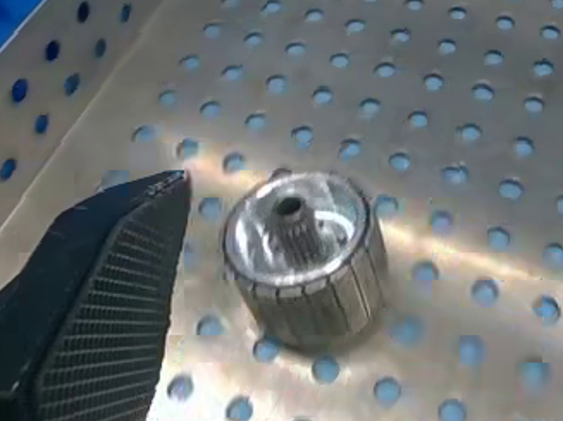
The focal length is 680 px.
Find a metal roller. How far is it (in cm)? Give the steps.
Pixel: (305, 256)
Opposite edges: (268, 183), (354, 336)
Apparent size = sqrt((354 - 268)**2 + (336 - 183)**2) = 176 px
Real size ~ 4.5 cm
Depth = focal length * real size / apparent size = 680 * 4.5 / 176 = 17.4 cm
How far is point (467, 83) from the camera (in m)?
0.227
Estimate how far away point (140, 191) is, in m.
0.087
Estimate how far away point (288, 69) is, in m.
0.234
